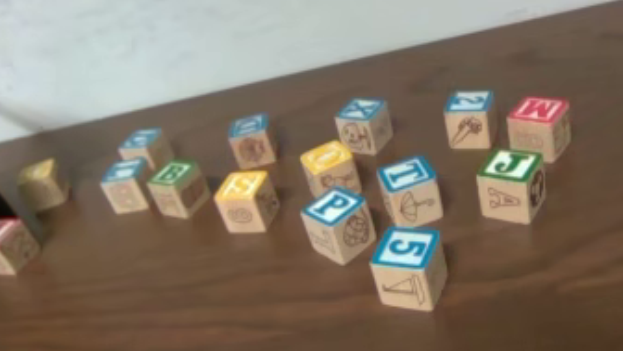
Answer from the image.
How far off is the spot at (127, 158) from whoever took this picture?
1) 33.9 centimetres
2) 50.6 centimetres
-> 2) 50.6 centimetres
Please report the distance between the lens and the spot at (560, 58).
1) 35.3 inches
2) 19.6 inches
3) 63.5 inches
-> 2) 19.6 inches
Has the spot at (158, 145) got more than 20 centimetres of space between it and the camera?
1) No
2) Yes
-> 2) Yes
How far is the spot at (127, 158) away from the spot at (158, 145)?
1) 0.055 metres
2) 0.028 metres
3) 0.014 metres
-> 2) 0.028 metres
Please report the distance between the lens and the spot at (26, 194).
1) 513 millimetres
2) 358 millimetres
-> 1) 513 millimetres
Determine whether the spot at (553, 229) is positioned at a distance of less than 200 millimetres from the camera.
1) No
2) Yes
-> 1) No
